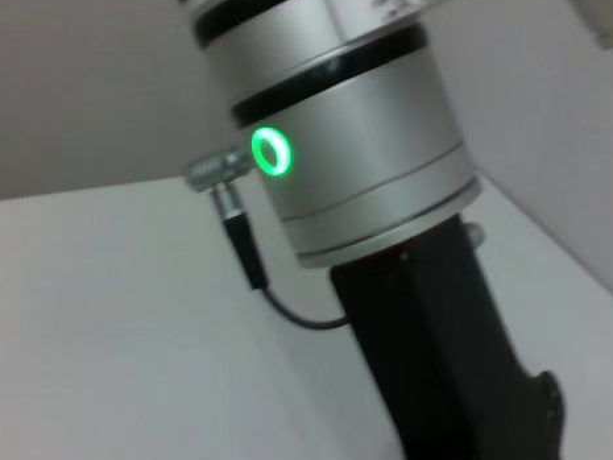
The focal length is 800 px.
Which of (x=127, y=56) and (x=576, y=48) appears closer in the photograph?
(x=576, y=48)

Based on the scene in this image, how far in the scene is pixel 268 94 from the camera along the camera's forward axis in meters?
0.217

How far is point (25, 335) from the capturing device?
532 millimetres

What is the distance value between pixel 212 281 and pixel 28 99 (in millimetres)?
429

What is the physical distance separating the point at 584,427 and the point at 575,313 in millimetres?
111

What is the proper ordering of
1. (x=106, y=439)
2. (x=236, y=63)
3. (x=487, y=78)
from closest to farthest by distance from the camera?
1. (x=236, y=63)
2. (x=106, y=439)
3. (x=487, y=78)

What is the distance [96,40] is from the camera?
33.65 inches

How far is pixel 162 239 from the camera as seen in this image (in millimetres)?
629

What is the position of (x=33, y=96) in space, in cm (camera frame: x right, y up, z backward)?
(-29.6, 14.5, -89.9)

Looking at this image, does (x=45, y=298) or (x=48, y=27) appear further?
(x=48, y=27)

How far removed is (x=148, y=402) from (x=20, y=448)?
0.243 ft

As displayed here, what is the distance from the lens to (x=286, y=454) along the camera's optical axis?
46.0cm

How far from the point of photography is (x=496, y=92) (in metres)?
0.678

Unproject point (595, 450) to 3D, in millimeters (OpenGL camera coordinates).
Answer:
(174, -133, -472)

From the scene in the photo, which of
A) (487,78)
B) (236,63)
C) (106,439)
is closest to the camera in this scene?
(236,63)

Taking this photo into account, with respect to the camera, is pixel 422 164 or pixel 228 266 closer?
pixel 422 164

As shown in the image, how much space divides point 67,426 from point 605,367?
34.6 centimetres

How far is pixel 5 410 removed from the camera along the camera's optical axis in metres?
0.481

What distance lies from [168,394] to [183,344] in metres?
0.045

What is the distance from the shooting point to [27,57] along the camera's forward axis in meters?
0.867

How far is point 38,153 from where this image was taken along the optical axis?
3.109ft

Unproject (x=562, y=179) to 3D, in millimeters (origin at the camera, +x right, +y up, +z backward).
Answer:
(200, 39, -620)

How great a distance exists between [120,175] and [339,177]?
2.559ft
